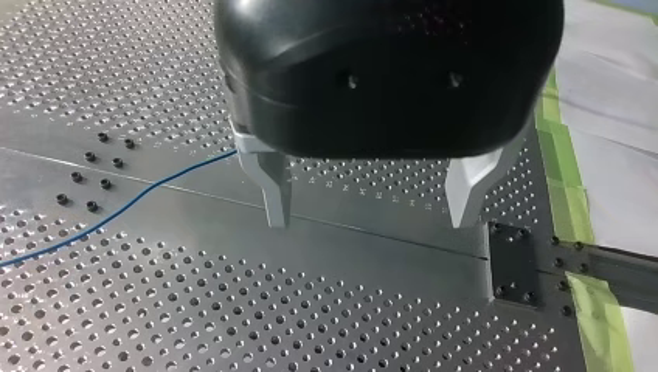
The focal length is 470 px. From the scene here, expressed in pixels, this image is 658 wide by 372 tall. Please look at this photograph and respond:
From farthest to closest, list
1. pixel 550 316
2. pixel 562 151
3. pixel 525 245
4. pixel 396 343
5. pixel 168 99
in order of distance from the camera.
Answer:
pixel 562 151
pixel 168 99
pixel 525 245
pixel 550 316
pixel 396 343

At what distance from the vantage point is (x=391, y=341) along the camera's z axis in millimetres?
444

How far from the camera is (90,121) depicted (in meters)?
0.539

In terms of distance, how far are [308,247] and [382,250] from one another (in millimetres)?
80

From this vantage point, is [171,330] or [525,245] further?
[525,245]

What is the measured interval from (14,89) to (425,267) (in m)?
0.511

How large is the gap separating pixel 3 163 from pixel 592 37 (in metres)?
0.940

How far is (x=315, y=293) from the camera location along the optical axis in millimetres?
459

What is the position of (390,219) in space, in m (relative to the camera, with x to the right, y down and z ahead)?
(0.063, 0.021, 0.530)

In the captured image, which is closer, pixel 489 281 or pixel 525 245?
pixel 489 281

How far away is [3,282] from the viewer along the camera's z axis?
41.2 cm

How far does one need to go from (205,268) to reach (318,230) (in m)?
0.123

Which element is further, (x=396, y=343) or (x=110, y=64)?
(x=110, y=64)

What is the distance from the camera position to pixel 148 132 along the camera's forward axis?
54.5 cm

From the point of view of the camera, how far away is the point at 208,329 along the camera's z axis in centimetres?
42.0

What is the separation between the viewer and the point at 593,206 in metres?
0.599

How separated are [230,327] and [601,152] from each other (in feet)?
1.844

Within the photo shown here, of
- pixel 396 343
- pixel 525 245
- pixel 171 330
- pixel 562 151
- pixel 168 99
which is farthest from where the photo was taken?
pixel 562 151

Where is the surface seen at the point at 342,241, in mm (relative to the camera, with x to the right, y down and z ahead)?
(8, 43, 501)

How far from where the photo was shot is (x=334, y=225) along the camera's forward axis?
51.2 centimetres

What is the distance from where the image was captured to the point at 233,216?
19.50 inches

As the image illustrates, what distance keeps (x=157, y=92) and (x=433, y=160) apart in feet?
1.165

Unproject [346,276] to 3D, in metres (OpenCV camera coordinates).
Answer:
(0.013, 0.077, 0.477)
